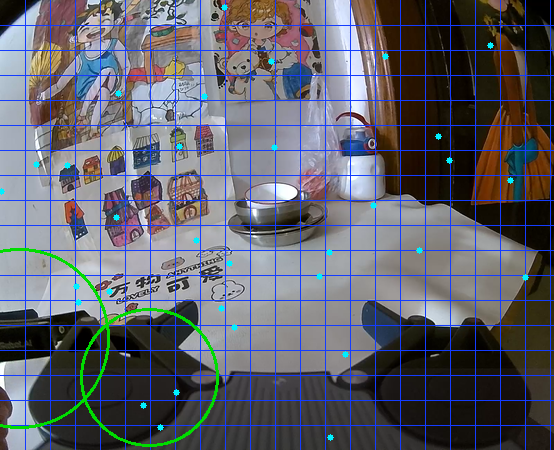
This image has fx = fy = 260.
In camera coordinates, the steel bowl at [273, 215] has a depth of 0.380 m.
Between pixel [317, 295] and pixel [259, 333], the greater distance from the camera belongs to pixel [317, 295].
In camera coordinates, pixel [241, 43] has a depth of 0.426 m.
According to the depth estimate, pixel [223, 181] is 0.517 m from the camera.
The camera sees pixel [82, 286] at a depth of 0.337 m.
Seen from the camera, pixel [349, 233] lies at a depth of 0.399 m.
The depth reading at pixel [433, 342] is 0.074 m.
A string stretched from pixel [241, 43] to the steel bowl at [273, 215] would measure 0.395 m.
